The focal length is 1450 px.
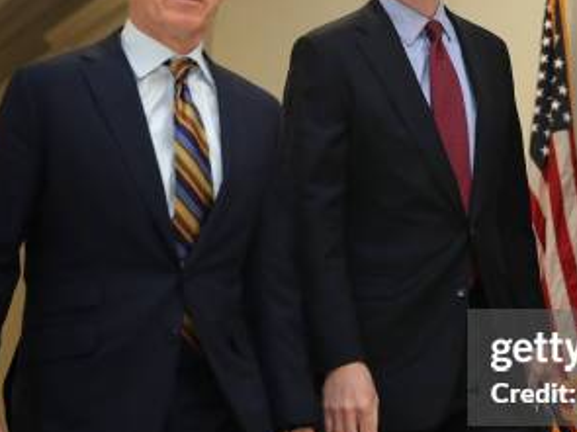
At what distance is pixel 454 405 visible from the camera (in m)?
2.94

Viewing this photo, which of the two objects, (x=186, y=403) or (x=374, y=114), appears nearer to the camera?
(x=186, y=403)

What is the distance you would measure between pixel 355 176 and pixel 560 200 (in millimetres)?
2757

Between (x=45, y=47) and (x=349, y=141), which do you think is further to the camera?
(x=45, y=47)

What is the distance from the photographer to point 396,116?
10.1ft

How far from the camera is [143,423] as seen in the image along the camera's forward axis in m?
2.42

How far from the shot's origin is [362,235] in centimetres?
305

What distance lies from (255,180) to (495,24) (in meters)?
4.14

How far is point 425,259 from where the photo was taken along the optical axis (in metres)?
3.00

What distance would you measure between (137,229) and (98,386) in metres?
0.27

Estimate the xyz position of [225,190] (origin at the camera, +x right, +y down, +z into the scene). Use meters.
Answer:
(-0.11, -0.05, 2.60)

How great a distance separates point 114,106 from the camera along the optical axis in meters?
2.58

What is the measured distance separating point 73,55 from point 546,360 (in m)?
1.16

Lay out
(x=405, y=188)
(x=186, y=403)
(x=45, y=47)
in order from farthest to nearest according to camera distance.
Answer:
(x=45, y=47) → (x=405, y=188) → (x=186, y=403)

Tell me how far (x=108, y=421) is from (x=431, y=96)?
112 centimetres

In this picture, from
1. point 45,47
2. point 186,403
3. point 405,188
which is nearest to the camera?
point 186,403

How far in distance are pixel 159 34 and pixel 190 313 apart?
1.80ft

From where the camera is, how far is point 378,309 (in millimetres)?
3000

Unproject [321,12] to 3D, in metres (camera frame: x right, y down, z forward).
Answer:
(0.18, -1.12, 8.00)

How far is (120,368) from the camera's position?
2.45m

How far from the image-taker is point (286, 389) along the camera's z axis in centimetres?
265

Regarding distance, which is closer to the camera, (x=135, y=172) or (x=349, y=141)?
(x=135, y=172)

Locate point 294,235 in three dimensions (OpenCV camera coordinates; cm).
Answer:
(1, 4, 285)
